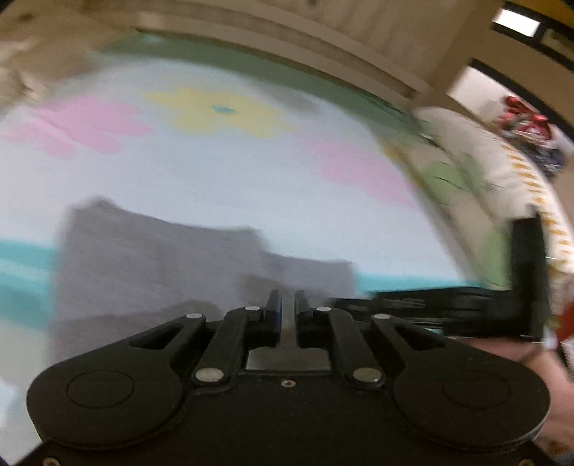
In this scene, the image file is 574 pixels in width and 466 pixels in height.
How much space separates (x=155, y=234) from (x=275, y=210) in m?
0.18

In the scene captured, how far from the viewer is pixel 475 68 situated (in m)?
0.95

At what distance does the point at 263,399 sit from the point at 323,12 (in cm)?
126.1

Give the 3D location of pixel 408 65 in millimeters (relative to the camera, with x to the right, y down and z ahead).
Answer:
(597, -882, 1092)

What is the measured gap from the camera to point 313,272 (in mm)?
348

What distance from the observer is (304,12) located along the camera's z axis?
819 millimetres

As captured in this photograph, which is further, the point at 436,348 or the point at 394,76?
the point at 394,76

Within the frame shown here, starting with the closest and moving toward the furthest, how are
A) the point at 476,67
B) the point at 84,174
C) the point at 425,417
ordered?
the point at 425,417, the point at 84,174, the point at 476,67

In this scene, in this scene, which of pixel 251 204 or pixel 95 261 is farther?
pixel 251 204

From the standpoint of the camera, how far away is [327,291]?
334 mm

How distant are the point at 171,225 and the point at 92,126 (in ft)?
0.96

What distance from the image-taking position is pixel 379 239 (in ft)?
1.52

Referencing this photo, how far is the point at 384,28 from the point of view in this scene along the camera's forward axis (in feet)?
3.03

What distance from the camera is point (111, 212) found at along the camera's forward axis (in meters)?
0.27

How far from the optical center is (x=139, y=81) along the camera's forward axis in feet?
1.67

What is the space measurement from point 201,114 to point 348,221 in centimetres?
37.5

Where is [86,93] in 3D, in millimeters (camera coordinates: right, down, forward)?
(-470, -322, 404)

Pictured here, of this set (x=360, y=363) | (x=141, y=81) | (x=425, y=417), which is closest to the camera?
(x=425, y=417)

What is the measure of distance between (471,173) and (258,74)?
74.2 centimetres

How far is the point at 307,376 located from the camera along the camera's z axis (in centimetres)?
6.1

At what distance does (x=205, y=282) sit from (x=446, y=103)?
1.42 m

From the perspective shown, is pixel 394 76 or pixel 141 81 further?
pixel 394 76

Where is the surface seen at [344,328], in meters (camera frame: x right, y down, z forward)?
(0.018, 0.032, 0.087)
